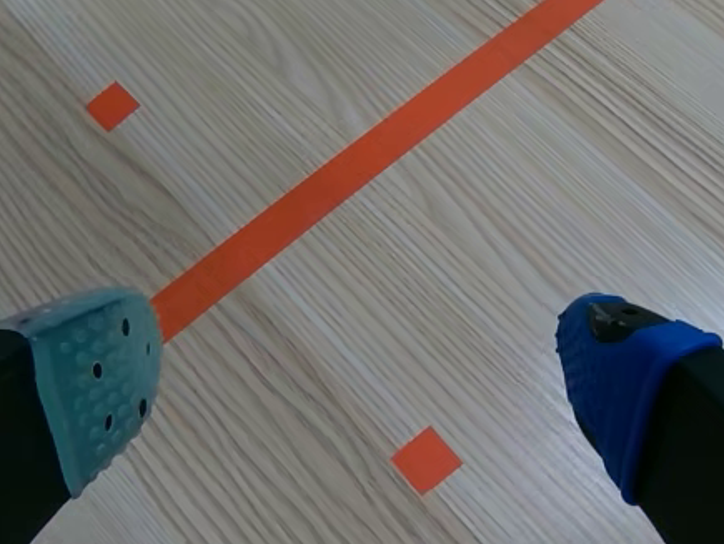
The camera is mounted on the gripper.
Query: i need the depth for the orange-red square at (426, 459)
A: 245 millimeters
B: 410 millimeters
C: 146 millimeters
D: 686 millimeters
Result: A
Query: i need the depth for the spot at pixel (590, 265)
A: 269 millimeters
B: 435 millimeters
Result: A
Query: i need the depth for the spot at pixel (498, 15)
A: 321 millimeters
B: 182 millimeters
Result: A
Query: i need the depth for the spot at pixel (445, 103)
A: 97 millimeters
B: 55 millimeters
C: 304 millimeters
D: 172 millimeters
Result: C
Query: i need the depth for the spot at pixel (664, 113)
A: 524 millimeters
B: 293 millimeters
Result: B
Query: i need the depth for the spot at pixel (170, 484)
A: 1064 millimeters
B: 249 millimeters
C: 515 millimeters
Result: B
